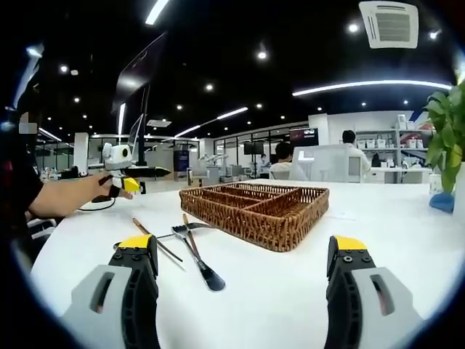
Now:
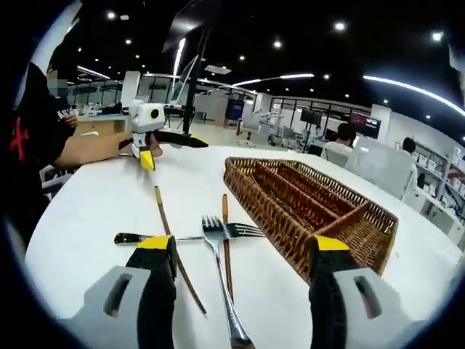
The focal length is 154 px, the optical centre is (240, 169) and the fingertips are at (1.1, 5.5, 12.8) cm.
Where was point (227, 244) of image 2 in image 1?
[190, 234]
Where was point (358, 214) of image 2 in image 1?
[290, 198]
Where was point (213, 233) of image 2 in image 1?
[180, 230]
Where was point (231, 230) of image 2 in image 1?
[191, 227]
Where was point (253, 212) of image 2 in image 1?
[205, 217]
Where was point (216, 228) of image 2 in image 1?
[181, 228]
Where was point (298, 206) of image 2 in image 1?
[237, 205]
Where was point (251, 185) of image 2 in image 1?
[200, 200]
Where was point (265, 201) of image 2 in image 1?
[209, 204]
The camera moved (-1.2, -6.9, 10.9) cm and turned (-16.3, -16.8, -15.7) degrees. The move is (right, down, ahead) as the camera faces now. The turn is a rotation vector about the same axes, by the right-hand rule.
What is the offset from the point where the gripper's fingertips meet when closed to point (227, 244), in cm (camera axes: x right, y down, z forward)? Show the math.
In image 1: (190, 234)
Lens distortion: small
Corrected for the turn = (190, 234) rotated by (16.3, 16.8, 15.7) degrees = (230, 177)
Parallax in y = 177 − 244 = -67 px
Pixels from centre = 177 − 169 = 8 px
Depth = (focal length × move down − pixels from centre × move ahead) ÷ parallax = (154 × (-6.9) − 8 × 10.9) ÷ (-67) = (-1062.6 − 87.2) ÷ (-67) = -1149.8 ÷ (-67) = 17.2 cm
Right of the camera ≈ -1.6 cm
Down from the camera ≈ 9.2 cm
Offset = (right, down, depth) − fingertips = (-1.6, 9.2, 17.2) − (1.1, 5.5, 12.8) = (-2.7, 3.7, 4.4) cm
Would closing now pinch that exact spot? no
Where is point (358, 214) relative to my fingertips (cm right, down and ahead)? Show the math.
In image 1: (290, 198)
Lens distortion: too large to triangulate
Estimated depth ≈ 23.0 cm
Right of the camera ≈ 23.5 cm
Down from the camera ≈ 8.9 cm
Offset = (right, down, depth) − fingertips = (23.5, 8.9, 23.0) − (1.1, 5.5, 12.8) = (22.4, 3.4, 10.2) cm
Would closing now pinch that exact spot? no
